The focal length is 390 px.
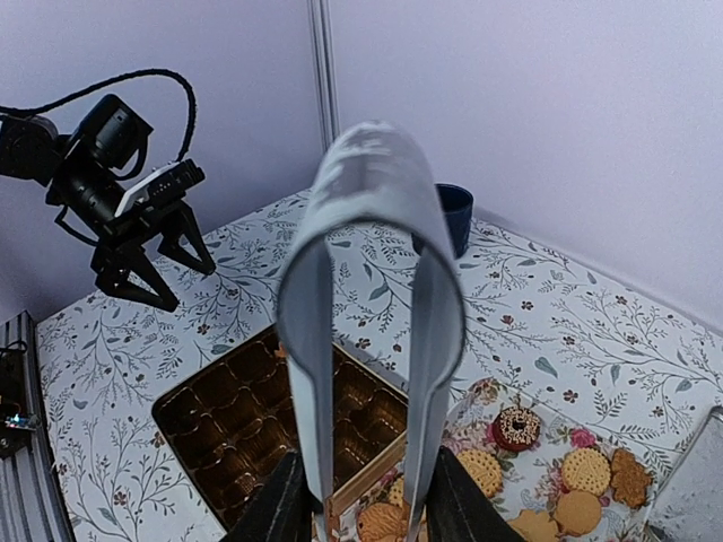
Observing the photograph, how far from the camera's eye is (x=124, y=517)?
0.258 metres

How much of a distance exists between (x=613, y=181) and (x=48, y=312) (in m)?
0.957

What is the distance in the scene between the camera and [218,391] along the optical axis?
33.7 centimetres

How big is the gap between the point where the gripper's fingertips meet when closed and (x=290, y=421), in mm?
238

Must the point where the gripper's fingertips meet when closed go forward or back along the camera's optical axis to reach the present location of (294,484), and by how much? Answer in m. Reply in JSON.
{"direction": "back", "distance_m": 0.017}

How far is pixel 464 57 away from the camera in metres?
0.528

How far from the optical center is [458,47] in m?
0.528

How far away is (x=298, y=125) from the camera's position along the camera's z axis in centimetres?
78.6

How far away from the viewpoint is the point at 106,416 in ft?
1.152

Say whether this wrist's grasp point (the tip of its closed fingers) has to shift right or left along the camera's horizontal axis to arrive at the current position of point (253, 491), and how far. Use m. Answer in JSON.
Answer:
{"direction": "left", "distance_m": 0.084}

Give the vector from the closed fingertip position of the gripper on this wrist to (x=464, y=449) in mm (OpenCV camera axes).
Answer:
(90, 110, 218)

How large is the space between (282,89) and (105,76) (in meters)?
0.359

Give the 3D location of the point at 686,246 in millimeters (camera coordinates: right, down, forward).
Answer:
(443, -30, 397)

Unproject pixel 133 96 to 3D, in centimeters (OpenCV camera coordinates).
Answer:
(-38.3, -28.8, 52.1)

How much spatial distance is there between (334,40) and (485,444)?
764 mm

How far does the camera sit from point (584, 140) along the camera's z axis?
1.489ft

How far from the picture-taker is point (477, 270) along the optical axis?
0.522 metres

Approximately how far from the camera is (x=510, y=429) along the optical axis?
0.305 meters

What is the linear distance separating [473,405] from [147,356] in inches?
15.34

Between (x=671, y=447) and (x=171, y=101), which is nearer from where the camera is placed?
(x=671, y=447)

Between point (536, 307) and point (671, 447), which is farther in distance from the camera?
point (536, 307)

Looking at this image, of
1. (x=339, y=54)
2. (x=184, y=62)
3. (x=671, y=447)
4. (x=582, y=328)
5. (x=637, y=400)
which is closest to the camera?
(x=671, y=447)

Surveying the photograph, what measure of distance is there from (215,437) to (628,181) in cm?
57.2

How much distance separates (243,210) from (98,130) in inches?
19.10

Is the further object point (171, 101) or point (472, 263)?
point (171, 101)

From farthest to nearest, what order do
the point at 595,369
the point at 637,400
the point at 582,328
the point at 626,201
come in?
the point at 626,201 > the point at 582,328 > the point at 595,369 > the point at 637,400

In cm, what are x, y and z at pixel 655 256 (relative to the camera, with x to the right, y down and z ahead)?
(41.7, -1.7, 43.9)
